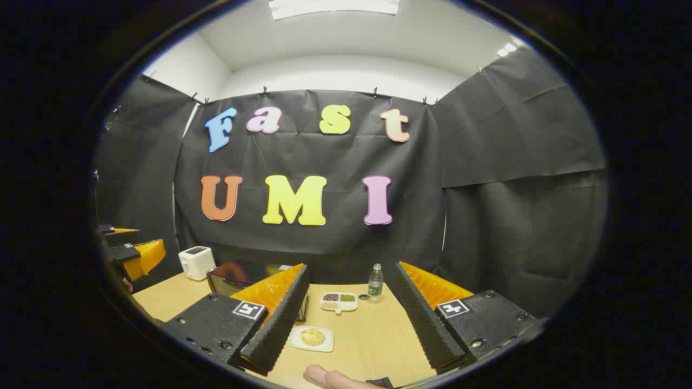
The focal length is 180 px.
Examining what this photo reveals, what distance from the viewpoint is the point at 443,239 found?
3.137 ft

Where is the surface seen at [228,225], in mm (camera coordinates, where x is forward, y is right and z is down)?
(855, -712, 185)

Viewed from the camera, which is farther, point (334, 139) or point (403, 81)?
point (403, 81)

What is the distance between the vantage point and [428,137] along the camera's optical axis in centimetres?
106.1

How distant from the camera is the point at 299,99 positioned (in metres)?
1.04

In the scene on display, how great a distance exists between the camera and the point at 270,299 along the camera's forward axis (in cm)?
8.4

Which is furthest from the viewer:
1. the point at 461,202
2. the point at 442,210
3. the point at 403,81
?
the point at 403,81

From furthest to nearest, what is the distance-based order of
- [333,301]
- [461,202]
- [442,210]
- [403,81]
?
[403,81]
[442,210]
[461,202]
[333,301]

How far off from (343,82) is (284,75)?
55.1cm

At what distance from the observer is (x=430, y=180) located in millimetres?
1013

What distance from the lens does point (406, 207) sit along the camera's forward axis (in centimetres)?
100.7

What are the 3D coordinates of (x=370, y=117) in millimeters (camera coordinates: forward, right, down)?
(1087, 165, -641)

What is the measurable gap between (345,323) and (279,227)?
2.182 feet

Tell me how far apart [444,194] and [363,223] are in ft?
1.88

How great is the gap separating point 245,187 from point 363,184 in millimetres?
710

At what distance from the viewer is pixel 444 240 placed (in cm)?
93.3

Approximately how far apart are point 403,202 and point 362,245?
38.0 cm

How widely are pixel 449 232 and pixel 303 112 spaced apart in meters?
1.30

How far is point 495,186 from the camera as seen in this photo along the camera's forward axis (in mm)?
580

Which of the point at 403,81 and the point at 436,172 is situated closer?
the point at 436,172

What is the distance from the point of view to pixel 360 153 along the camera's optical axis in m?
1.03

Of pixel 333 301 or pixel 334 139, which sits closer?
pixel 333 301

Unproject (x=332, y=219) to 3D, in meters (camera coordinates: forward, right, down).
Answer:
(0.953, -0.080, 0.136)
